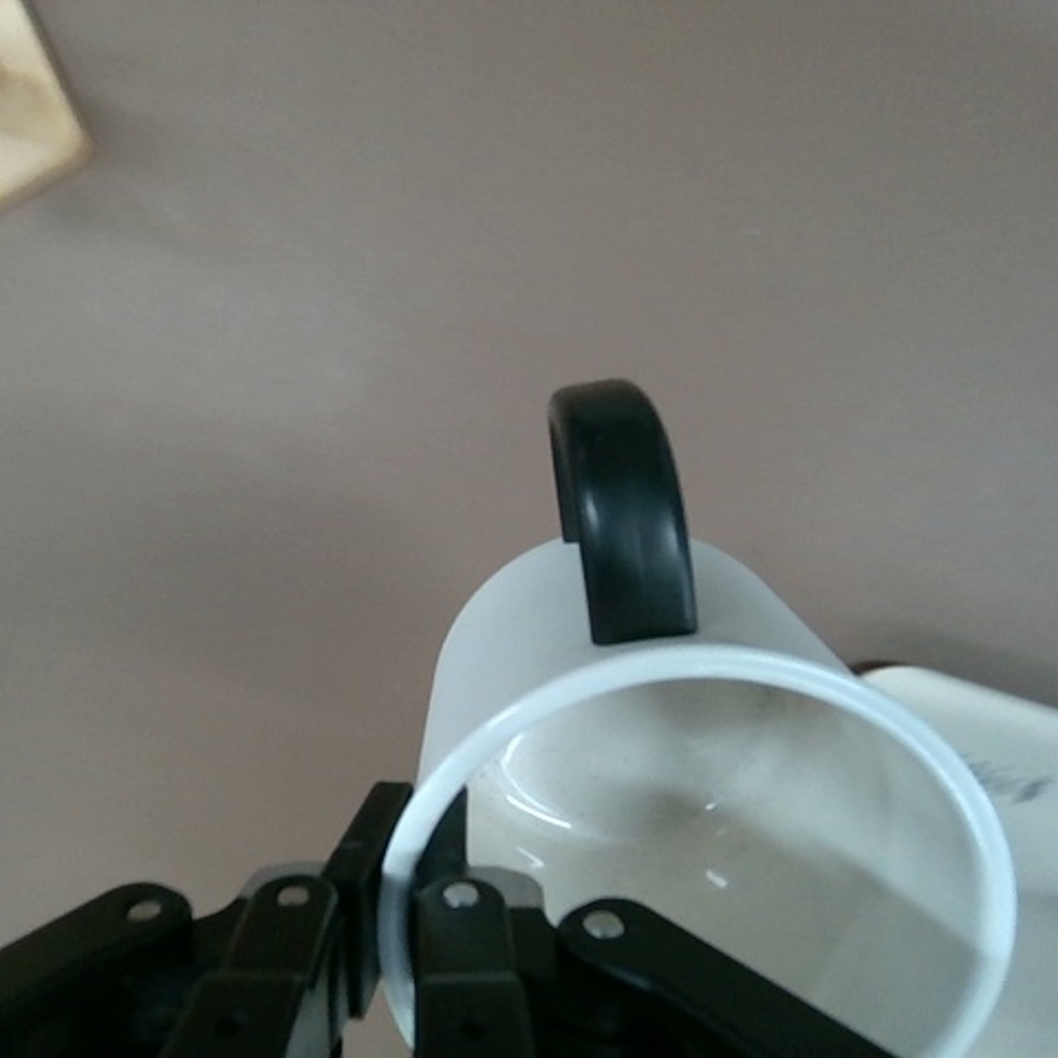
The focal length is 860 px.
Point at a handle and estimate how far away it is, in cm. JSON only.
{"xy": [616, 472], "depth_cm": 12.6}
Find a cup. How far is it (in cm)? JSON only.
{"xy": [649, 732], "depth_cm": 20.3}
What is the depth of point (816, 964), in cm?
16.1
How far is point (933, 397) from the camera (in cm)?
43.9
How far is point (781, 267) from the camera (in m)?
0.45
